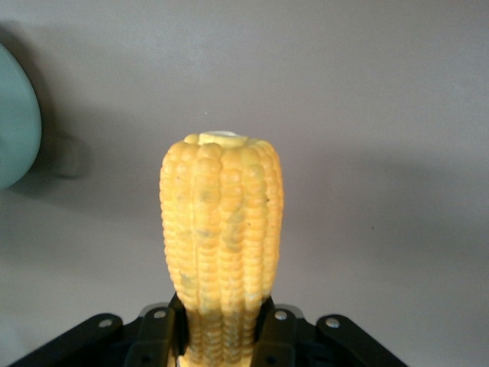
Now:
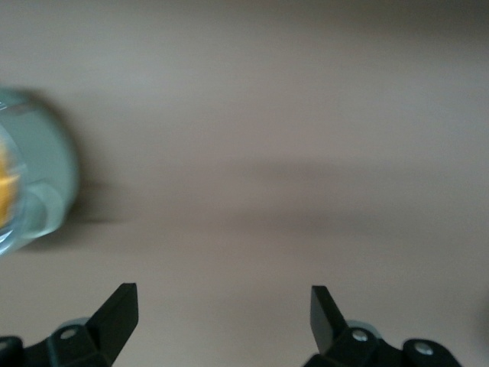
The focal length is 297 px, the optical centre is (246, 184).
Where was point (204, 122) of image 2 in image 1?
[181, 67]
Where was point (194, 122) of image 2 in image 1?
[169, 66]
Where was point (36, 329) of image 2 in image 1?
[14, 276]
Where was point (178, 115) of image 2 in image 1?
[151, 55]
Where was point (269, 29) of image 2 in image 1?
out of view
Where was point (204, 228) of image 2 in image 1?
hidden
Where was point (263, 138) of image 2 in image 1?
[252, 92]
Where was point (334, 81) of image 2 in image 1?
[354, 17]
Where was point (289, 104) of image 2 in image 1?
[288, 48]
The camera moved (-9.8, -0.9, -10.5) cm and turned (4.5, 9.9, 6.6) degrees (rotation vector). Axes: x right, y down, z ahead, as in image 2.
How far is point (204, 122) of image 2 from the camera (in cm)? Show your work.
Same point in image 1: (181, 67)
Lens distortion: small
With the camera's turn undone = (181, 67) rotated by (-4.5, -9.9, -6.6) degrees = (115, 99)
Disparity in x = 115 - 204 = -89 px
Pixels from centre = 115 - 246 = -131 px
Depth = (focal length * move right - pixels from centre * move ahead) / disparity = (297 * (-9.8) - (-131) * (-10.5)) / (-89) = (-2910.6 - 1375.5) / (-89) = -4286.1 / (-89) = 48.2 cm
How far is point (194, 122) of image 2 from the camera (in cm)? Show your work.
Same point in image 1: (169, 66)
Lens distortion: small
With the camera's turn undone = (169, 66) rotated by (-4.5, -9.9, -6.6) degrees = (102, 98)
Disparity in x = 102 - 194 = -92 px
Pixels from centre = 102 - 246 = -144 px
Depth = (focal length * move right - pixels from centre * move ahead) / disparity = (297 * (-9.8) - (-144) * (-10.5)) / (-92) = (-2910.6 - 1512) / (-92) = -4422.6 / (-92) = 48.1 cm
